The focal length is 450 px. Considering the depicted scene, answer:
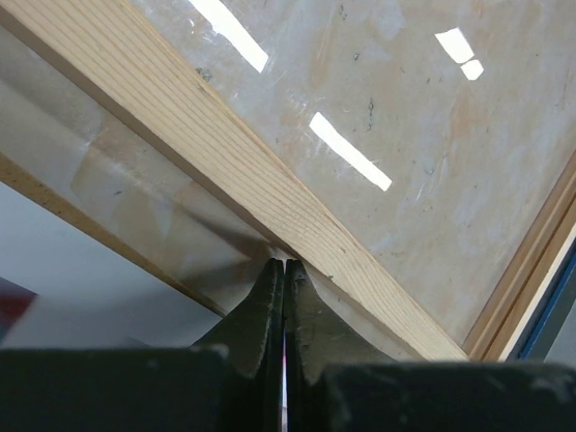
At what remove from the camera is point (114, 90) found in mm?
87

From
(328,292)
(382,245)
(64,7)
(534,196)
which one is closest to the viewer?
(64,7)

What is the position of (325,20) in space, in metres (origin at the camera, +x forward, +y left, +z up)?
(0.135, -0.011, 0.059)

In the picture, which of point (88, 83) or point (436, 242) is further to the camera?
point (436, 242)

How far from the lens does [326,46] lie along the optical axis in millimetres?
138

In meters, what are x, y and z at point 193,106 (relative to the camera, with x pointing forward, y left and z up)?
(0.098, 0.021, 0.024)

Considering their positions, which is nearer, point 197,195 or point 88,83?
point 88,83

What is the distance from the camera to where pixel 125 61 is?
3.41 inches

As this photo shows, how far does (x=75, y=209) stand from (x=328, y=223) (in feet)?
0.243

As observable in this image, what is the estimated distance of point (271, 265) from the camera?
13.8cm

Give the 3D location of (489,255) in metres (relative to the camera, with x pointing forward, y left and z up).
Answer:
(0.267, -0.120, -0.023)

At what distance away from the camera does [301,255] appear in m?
0.142

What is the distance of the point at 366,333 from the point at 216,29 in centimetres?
13.3

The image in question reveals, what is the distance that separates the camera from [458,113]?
198 mm

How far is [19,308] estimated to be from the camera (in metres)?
0.099

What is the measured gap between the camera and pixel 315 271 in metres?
0.146

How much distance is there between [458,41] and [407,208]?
0.071 meters

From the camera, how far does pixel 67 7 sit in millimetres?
78

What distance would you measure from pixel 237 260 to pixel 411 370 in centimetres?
11.1

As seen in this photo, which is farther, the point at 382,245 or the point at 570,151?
the point at 570,151

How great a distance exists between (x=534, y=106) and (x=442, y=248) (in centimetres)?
9.6

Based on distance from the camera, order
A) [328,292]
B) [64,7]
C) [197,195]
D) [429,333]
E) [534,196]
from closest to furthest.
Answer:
[64,7]
[197,195]
[328,292]
[429,333]
[534,196]

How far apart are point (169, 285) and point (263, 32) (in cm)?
7.5
